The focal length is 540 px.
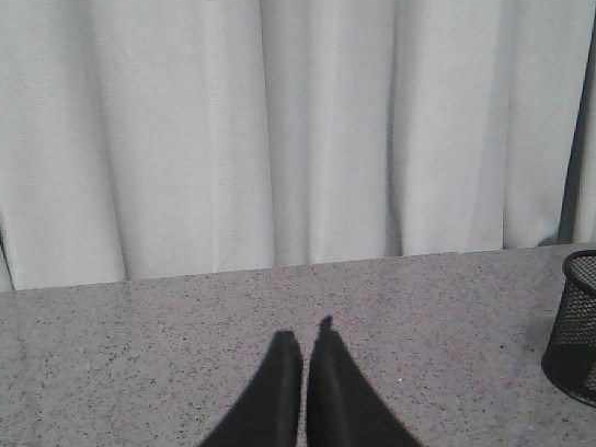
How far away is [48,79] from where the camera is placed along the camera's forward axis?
1.543 ft

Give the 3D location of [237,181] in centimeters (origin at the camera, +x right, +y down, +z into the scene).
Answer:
(-6.0, -4.2, 53.1)

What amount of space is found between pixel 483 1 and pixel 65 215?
44.6cm

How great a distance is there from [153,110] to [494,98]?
0.35 m

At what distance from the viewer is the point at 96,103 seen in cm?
51.0

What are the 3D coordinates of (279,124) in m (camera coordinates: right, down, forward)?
(-0.019, -0.102, 0.553)

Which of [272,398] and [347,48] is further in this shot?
[347,48]

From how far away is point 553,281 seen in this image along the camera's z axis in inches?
23.10

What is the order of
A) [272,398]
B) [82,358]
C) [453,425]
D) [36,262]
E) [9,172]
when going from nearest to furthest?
[272,398] < [453,425] < [82,358] < [9,172] < [36,262]

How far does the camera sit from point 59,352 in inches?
18.16

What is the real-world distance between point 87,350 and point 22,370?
0.161 feet

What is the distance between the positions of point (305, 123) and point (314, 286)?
170mm

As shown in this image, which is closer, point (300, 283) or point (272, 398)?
point (272, 398)

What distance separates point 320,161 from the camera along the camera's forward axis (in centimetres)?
57.0

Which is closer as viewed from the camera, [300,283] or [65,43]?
[65,43]

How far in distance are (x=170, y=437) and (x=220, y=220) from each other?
0.23m

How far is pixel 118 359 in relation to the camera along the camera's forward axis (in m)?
0.45

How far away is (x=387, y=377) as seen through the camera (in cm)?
44.2

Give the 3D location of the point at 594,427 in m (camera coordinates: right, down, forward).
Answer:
(0.215, 0.148, 0.394)

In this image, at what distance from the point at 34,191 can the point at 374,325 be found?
0.34 m

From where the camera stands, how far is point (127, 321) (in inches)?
19.74

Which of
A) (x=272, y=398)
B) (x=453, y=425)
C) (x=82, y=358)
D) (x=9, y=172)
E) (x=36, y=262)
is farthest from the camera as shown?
(x=36, y=262)

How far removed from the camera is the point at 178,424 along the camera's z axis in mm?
393
